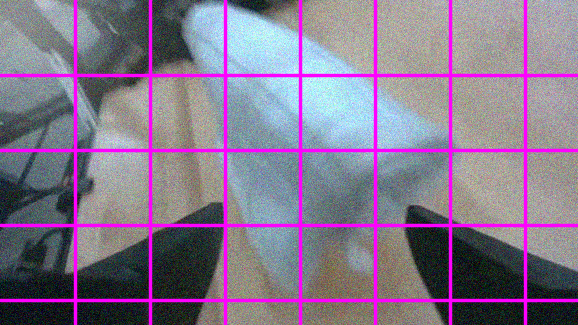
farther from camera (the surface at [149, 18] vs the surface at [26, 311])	surface at [149, 18]
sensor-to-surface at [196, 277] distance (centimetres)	8.1
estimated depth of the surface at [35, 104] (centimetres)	65.1
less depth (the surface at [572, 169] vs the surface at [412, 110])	surface at [572, 169]
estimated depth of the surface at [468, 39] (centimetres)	35.5
